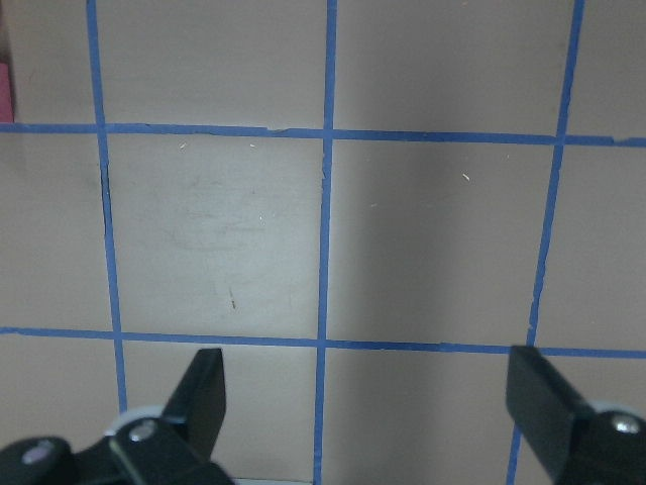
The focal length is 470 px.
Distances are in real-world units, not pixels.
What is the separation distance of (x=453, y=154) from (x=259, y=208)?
0.698 ft

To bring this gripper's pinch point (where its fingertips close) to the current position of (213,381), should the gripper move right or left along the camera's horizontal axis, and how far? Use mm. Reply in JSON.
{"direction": "left", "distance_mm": 44}

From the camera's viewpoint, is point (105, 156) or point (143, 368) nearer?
point (105, 156)

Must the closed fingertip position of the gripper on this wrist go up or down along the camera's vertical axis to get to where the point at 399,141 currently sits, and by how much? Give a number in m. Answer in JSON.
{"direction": "up", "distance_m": 0.141}

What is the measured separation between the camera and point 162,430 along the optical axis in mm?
100

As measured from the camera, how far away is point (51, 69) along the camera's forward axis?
48.0 centimetres

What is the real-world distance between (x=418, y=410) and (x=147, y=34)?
20.03 inches

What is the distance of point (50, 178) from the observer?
508 millimetres

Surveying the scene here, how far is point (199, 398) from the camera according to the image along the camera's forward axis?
0.386ft

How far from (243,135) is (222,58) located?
0.079 metres

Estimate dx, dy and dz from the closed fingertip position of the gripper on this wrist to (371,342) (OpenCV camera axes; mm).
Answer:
(36, 78, 386)

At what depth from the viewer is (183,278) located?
53.2 centimetres

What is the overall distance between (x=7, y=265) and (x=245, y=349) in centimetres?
28.5

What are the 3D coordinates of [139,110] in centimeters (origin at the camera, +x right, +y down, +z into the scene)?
(-19.8, -13.5, 48.9)

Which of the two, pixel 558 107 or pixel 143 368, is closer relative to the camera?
pixel 558 107

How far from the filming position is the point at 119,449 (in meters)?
0.093

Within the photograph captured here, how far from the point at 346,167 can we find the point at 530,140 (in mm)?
191

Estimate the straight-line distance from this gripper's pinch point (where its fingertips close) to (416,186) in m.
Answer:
0.363

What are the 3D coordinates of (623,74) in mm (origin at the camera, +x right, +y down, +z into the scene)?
(292, -166, 469)

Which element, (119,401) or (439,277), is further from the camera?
(119,401)

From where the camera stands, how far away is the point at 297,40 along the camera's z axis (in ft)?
1.538

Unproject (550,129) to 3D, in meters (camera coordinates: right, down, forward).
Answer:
(0.225, -0.114, 0.483)

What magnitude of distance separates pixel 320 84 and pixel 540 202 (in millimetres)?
262

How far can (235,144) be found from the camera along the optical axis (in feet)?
1.623

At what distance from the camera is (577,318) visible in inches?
20.95
